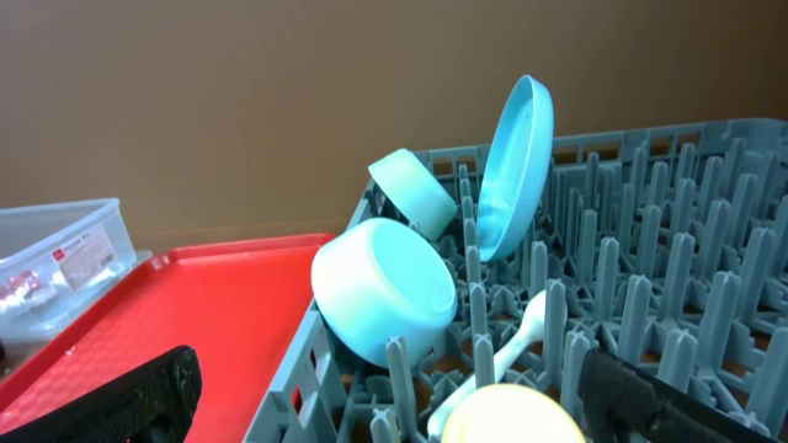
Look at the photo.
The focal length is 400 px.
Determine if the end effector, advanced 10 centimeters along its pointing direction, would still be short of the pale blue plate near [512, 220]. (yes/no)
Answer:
yes
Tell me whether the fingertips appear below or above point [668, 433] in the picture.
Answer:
above
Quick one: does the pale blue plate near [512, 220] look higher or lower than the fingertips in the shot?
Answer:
higher
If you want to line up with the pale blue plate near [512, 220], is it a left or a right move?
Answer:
right
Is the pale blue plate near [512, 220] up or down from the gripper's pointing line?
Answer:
down
